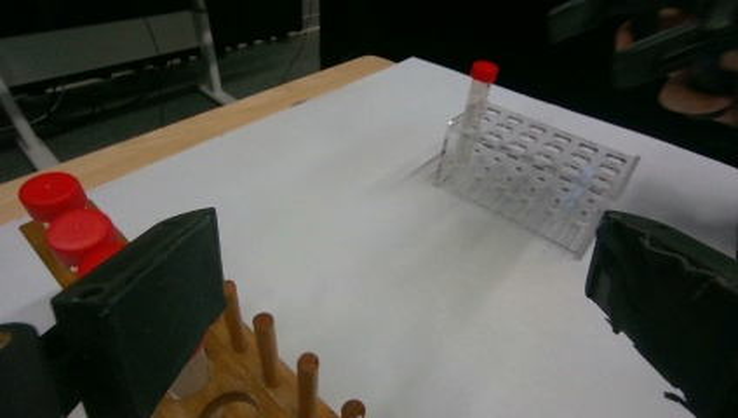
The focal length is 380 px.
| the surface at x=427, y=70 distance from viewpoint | 64.5 centimeters |
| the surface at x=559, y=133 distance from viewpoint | 36.1 centimeters |
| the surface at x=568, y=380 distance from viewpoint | 24.7 centimeters |
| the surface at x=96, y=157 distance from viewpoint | 42.5 centimeters |
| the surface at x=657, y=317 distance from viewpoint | 7.0 centimeters |
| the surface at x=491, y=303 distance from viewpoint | 28.9 centimeters |
